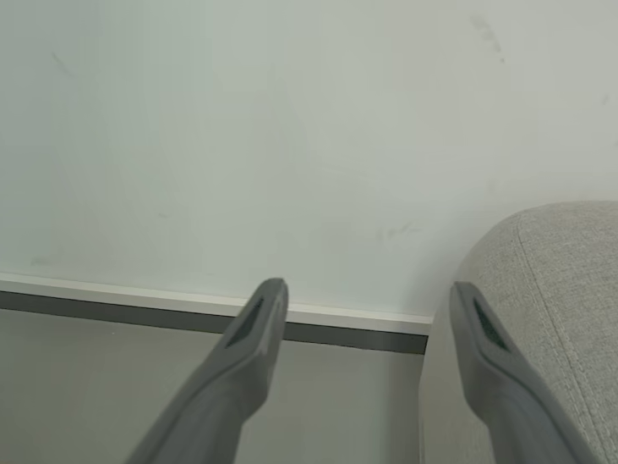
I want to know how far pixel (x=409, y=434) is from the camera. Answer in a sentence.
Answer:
The depth of pixel (x=409, y=434) is 49.3cm.
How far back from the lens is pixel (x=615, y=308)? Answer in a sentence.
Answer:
From where the picture was taken, pixel (x=615, y=308) is about 19.5cm away.
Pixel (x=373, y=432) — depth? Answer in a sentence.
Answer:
Measured from the camera, pixel (x=373, y=432) is 49.9cm away.
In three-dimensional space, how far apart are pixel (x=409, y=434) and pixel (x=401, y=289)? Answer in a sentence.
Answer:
The 3D distance between pixel (x=409, y=434) and pixel (x=401, y=289) comes to 18.8cm.
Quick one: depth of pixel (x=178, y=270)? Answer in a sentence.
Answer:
The range from the camera to pixel (x=178, y=270) is 60.2cm.
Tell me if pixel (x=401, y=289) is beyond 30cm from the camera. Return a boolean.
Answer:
True
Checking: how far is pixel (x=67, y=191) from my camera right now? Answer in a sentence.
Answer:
From where the picture was taken, pixel (x=67, y=191) is about 56.3cm away.
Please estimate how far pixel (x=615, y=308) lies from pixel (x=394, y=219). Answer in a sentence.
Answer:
The estimated distance from pixel (x=394, y=219) to pixel (x=615, y=308) is 31.1cm.
